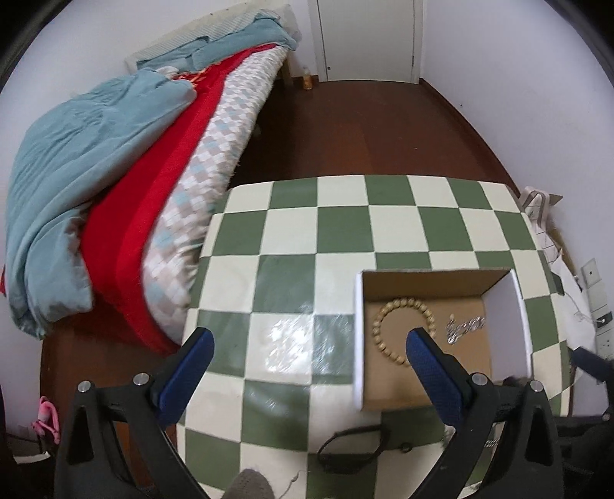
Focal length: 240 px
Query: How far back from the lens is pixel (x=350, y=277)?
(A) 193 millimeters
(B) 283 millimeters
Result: B
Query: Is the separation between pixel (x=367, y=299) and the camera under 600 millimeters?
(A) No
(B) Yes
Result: B
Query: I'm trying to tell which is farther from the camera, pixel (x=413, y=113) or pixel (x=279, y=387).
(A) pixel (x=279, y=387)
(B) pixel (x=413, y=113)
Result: B
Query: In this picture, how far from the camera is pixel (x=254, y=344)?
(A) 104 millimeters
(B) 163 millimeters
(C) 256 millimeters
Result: C
